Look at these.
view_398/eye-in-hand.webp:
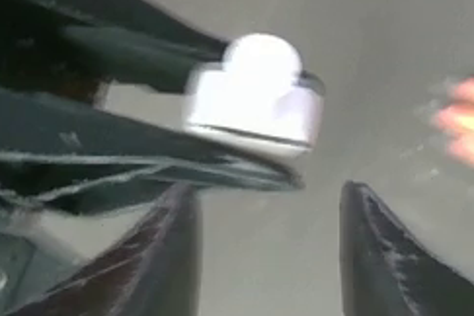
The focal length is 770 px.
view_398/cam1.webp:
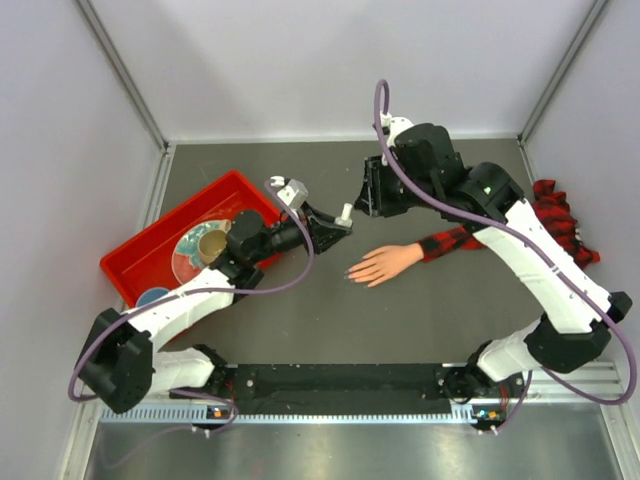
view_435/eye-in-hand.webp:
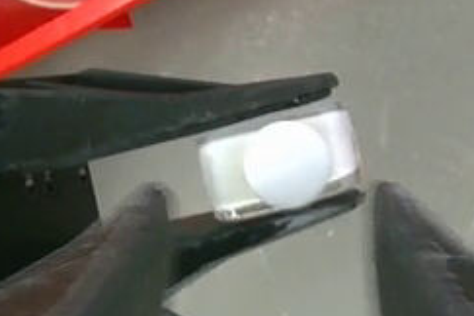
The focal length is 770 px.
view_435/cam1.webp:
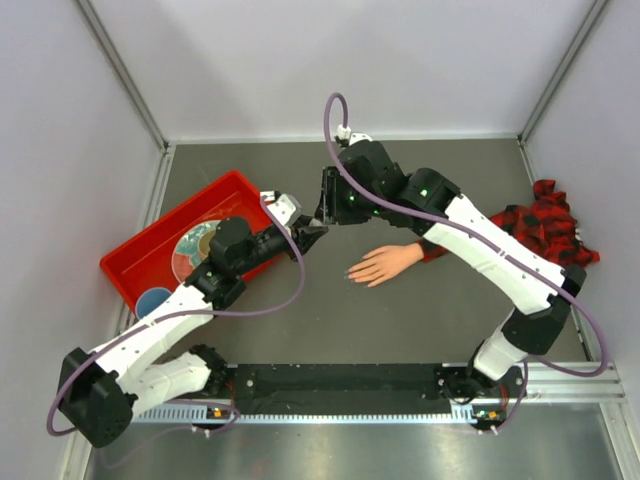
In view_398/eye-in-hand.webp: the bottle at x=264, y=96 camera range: 0.205 metres
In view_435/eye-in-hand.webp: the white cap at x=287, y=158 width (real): 0.019 metres
